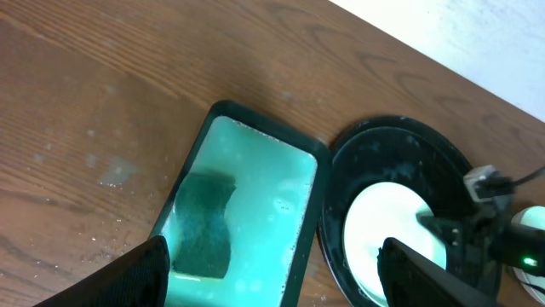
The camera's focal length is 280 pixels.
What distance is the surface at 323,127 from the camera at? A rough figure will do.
18 in from the camera.
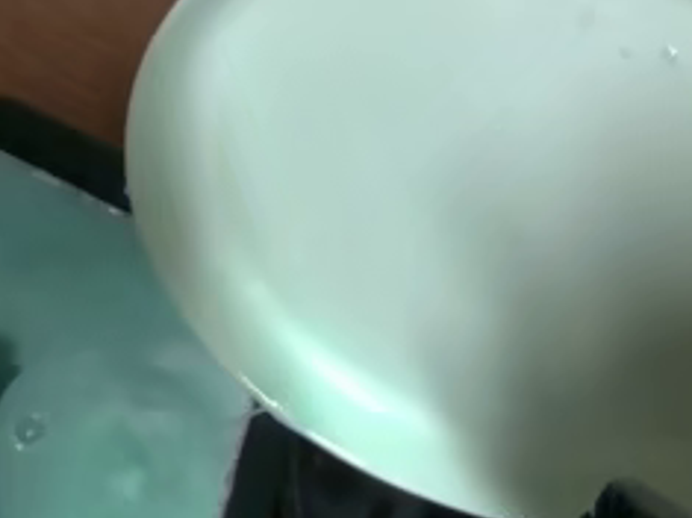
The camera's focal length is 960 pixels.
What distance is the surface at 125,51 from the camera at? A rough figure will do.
19 in from the camera.
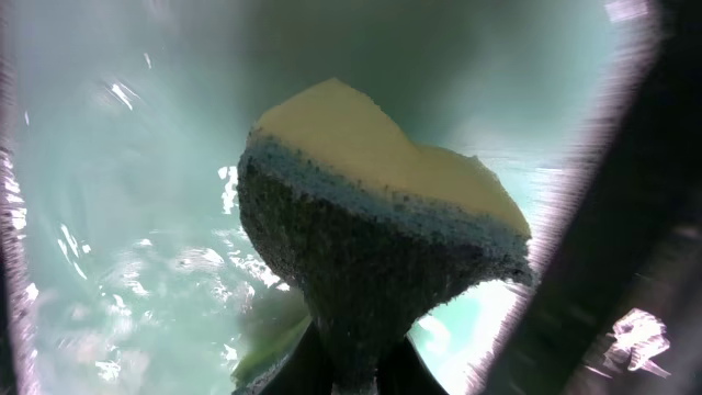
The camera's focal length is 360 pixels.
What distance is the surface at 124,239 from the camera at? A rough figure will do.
5 in from the camera.
